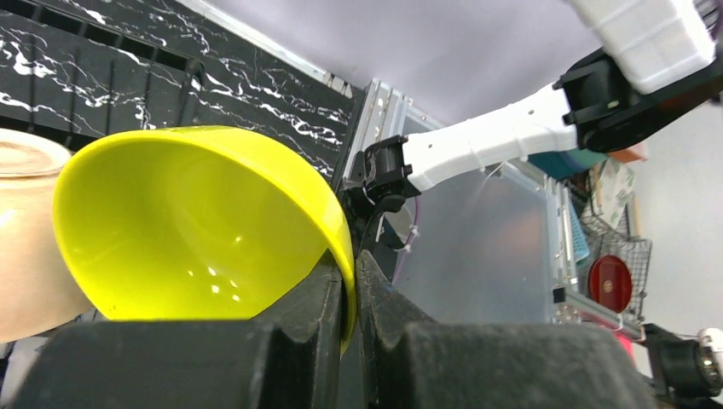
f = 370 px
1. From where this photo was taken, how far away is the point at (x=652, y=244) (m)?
2.054 m
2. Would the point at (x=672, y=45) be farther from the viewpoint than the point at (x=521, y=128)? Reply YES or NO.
NO
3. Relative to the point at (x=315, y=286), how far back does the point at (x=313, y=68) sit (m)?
0.615 m
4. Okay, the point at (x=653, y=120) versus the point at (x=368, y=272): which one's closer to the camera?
the point at (x=368, y=272)
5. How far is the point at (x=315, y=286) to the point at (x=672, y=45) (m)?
0.368 m
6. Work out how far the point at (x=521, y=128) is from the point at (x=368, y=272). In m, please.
0.372 m
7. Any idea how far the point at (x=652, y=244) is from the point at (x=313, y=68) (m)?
2.265 m
